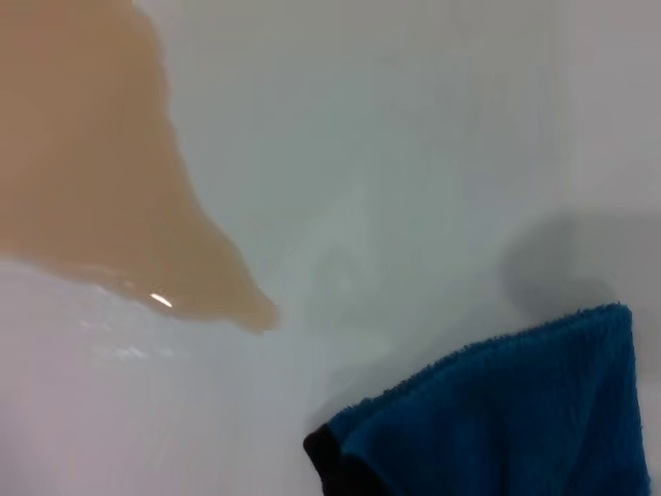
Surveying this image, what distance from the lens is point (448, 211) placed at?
21.2 cm

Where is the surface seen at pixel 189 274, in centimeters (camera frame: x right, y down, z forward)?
(-5.2, 0.9, 22.0)

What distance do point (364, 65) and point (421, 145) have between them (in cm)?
3.3

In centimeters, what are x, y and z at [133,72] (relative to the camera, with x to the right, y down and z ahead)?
(-6.9, -6.0, 21.4)

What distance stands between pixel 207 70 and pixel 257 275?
0.234 ft

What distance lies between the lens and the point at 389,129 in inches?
8.32

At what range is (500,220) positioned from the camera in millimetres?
212

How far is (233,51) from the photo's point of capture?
21.1 centimetres

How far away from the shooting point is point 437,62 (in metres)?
0.21

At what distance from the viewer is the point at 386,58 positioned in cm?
21.0

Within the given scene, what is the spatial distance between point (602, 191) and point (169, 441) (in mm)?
174

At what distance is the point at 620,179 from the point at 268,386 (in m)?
0.14

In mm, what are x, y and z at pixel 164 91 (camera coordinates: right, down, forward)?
(-59, -54, 214)

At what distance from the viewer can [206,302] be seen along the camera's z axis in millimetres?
221

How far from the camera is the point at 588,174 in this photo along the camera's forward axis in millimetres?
211

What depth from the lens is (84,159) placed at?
21.8 cm

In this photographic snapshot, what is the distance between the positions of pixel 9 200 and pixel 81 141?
1.30 inches

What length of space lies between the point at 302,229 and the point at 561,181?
8.9cm
